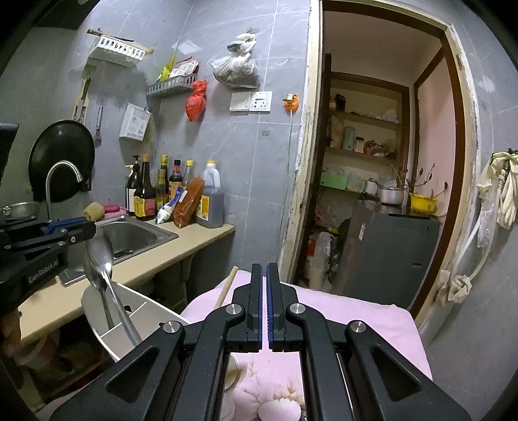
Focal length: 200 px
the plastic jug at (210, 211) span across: 8.2 centimeters
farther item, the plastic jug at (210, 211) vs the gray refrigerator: The gray refrigerator
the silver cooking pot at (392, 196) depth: 113.4 centimeters
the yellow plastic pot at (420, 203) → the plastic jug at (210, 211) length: 119.4 centimeters
